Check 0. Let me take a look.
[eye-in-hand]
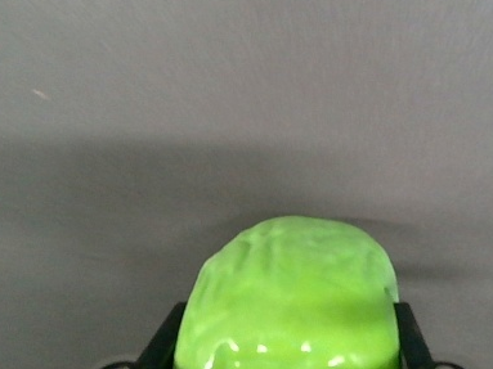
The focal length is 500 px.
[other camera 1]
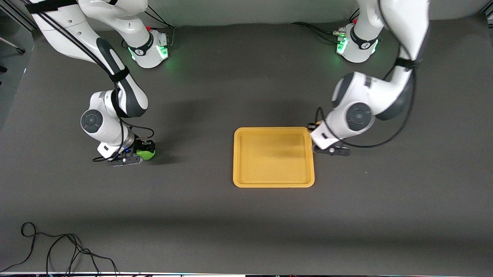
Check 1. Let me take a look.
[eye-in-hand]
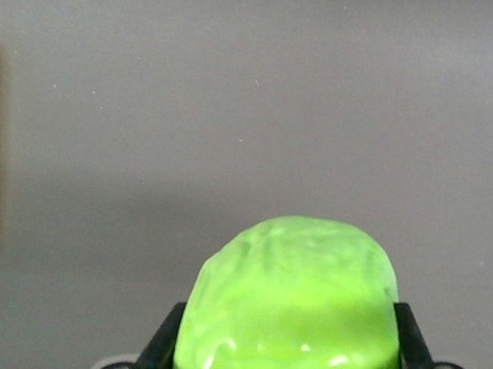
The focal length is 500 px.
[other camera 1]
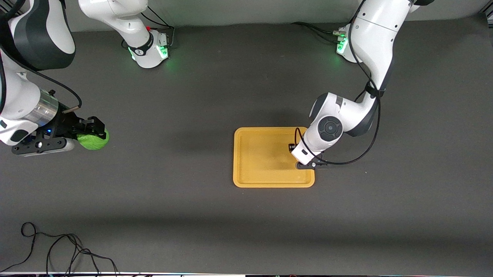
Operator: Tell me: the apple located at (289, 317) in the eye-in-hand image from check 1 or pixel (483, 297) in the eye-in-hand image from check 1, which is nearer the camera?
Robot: the apple located at (289, 317) in the eye-in-hand image from check 1
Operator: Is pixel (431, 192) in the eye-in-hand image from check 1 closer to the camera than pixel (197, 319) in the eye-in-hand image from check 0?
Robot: no
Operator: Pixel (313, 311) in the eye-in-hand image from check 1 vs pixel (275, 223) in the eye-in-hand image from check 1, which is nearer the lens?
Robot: pixel (313, 311) in the eye-in-hand image from check 1
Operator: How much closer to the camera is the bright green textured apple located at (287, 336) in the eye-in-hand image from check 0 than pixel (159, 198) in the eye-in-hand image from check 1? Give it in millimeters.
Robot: 446 millimeters
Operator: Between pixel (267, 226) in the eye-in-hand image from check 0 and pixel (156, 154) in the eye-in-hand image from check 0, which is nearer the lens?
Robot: pixel (267, 226) in the eye-in-hand image from check 0
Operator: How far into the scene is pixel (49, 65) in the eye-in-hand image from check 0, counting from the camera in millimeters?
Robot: about 190 millimeters
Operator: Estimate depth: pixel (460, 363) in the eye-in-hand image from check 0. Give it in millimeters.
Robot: about 191 millimeters
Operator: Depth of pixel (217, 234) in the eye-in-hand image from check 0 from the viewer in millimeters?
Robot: about 195 millimeters
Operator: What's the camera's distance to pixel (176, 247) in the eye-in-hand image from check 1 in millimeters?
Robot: about 572 millimeters
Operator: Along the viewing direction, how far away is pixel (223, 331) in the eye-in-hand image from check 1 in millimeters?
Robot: about 126 millimeters
